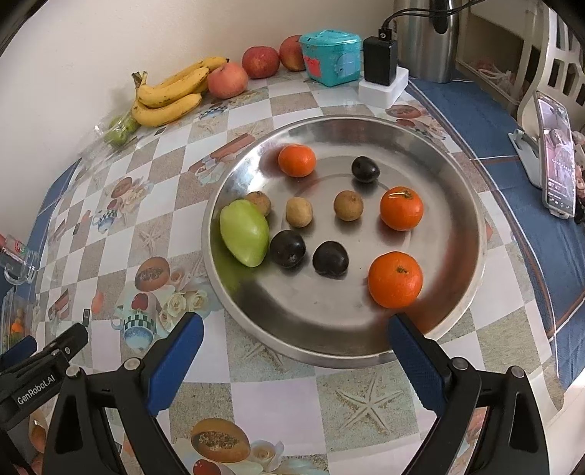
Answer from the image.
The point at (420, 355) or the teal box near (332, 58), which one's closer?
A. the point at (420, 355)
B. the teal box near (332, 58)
A.
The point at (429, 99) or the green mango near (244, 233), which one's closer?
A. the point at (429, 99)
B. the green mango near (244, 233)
B.
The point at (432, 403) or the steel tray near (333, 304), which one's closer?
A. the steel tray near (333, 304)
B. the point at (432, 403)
B.
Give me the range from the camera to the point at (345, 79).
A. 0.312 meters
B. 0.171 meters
A.
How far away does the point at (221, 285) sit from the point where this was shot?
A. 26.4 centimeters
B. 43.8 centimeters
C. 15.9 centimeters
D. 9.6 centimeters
C.
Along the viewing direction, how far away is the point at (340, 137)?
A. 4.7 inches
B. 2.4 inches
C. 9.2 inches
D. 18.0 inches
C.
